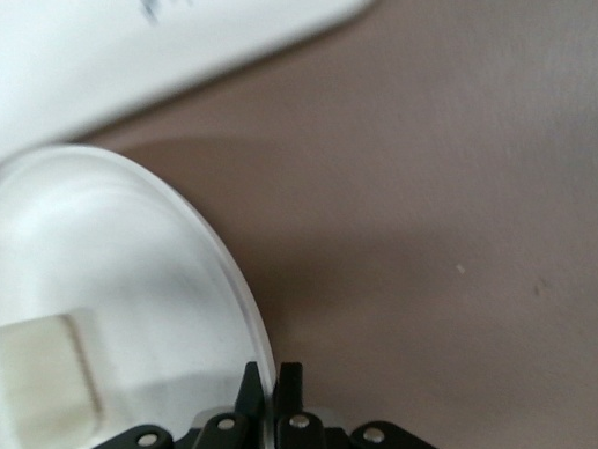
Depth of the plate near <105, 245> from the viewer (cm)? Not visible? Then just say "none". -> 19.5
